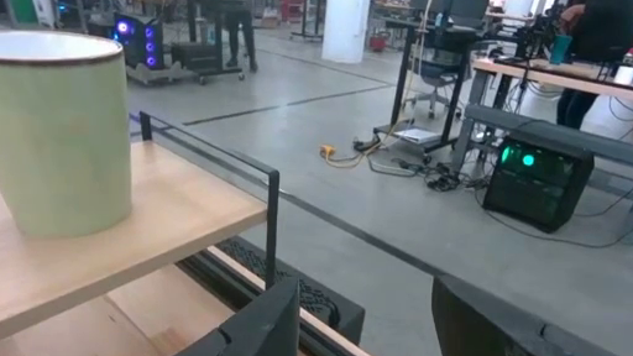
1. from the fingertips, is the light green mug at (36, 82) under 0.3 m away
Yep
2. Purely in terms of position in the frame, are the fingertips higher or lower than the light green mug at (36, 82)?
Lower
